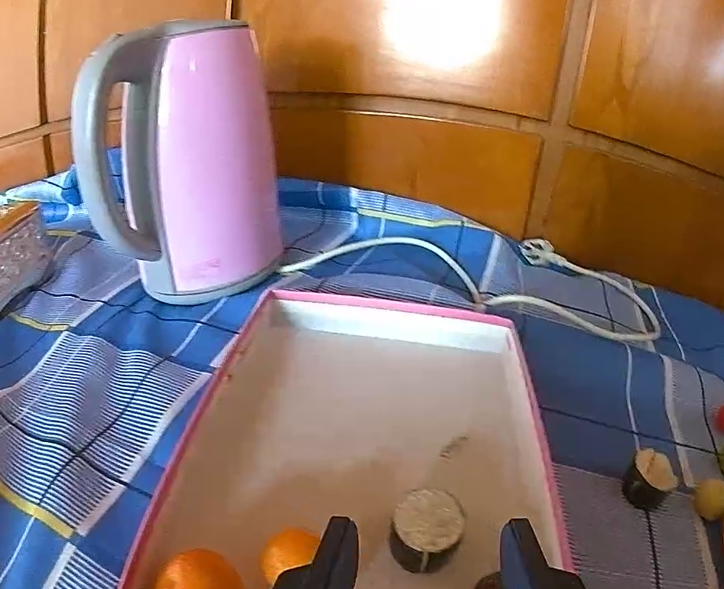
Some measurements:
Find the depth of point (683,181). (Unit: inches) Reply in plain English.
Point (683,181) lies at roughly 17.3 inches from the camera.
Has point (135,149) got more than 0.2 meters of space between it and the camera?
Yes.
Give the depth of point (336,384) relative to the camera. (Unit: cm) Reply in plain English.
The depth of point (336,384) is 30.6 centimeters.
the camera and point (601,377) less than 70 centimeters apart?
Yes.
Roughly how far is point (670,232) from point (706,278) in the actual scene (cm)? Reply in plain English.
Point (706,278) lies at a distance from point (670,232) of about 8.2 centimeters.
